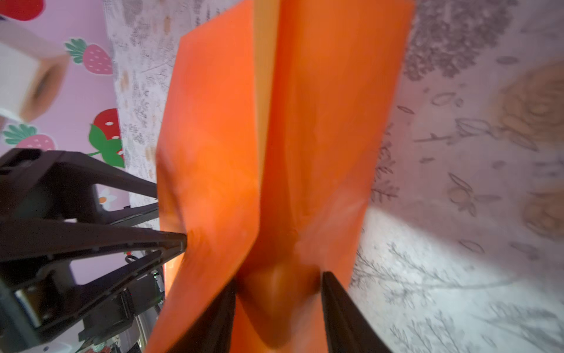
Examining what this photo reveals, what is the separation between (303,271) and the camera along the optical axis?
85 mm

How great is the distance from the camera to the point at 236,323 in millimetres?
94

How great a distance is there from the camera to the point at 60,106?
0.49 meters

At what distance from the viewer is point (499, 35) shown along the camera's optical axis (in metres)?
0.08

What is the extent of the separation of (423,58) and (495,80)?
29mm

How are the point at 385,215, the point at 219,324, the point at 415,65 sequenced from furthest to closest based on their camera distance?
the point at 385,215 > the point at 415,65 > the point at 219,324

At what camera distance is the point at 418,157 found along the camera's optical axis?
0.10 meters

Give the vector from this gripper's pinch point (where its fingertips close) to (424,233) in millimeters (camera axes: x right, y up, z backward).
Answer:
(80, 20, -13)

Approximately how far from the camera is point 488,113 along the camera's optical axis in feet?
0.28

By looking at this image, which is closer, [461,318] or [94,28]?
[461,318]

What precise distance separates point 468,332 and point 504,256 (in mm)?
44

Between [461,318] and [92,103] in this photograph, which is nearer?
[461,318]

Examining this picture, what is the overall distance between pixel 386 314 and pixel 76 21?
77.3cm

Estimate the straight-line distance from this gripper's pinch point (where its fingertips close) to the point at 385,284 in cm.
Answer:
7.7

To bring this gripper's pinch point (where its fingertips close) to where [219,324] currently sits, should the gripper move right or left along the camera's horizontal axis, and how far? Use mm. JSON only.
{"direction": "left", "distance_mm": 22}

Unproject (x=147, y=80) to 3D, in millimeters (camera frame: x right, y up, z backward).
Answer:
(-230, 151, -345)

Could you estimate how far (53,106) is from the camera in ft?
1.57

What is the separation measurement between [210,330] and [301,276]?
0.126ft

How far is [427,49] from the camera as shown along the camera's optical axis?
0.10 meters

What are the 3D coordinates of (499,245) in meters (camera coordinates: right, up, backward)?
(0.101, -0.031, -0.090)

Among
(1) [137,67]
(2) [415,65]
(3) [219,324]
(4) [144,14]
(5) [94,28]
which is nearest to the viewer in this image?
(3) [219,324]

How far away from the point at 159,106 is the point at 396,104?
1.136 feet

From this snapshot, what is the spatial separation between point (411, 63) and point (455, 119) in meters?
0.03

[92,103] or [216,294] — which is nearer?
[216,294]

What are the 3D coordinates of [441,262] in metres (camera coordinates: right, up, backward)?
(0.087, -0.045, -0.105)

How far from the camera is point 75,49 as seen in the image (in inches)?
18.85

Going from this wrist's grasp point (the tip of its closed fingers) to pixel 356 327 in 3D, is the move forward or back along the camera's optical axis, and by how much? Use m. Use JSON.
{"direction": "back", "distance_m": 0.032}
